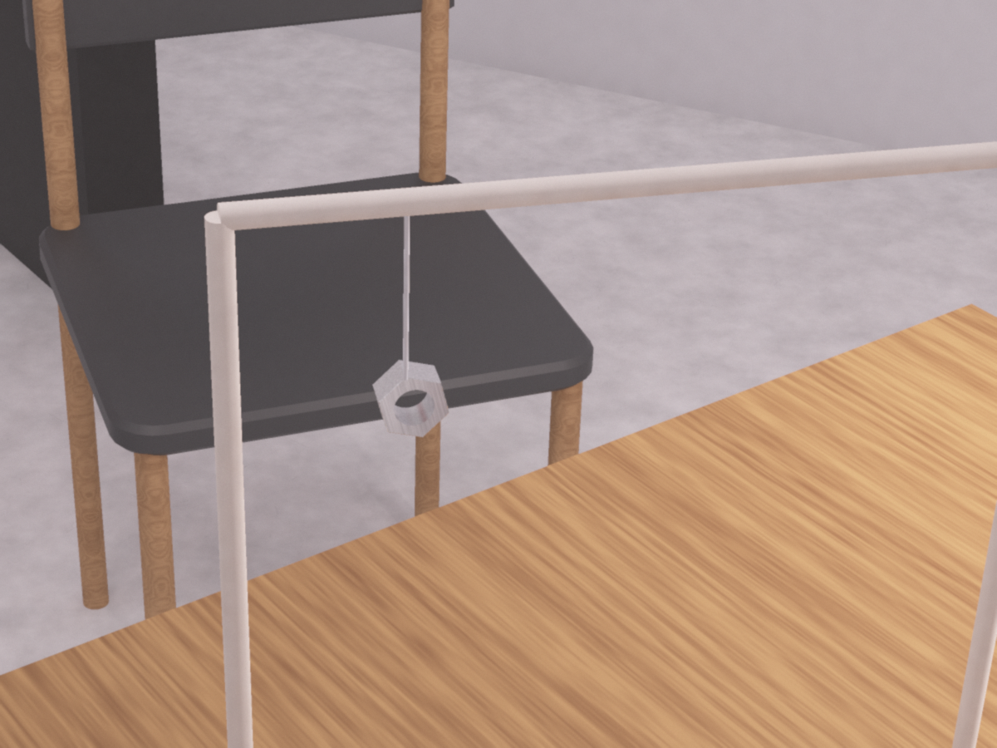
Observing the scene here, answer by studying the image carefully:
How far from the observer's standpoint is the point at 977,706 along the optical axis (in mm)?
990

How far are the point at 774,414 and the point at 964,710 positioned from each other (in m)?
0.456

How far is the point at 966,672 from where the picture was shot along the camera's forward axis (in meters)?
0.985

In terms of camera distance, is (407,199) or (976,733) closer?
(407,199)

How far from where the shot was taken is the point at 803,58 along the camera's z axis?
134.11 inches

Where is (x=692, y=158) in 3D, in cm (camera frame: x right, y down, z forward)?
(30.7, -34.1, 336.1)

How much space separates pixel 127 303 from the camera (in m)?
1.947

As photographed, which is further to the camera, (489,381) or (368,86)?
(368,86)

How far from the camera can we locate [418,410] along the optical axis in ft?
2.785

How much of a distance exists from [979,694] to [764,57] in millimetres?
2545

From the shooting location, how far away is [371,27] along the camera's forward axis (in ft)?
12.221

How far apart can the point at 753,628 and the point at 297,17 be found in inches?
40.51

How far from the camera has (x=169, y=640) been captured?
3.930 feet

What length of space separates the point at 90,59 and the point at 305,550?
698 millimetres

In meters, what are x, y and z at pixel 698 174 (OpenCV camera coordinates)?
(0.076, -0.076, 0.810)

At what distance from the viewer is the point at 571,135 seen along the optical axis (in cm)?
342.4

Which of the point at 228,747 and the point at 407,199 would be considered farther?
the point at 228,747
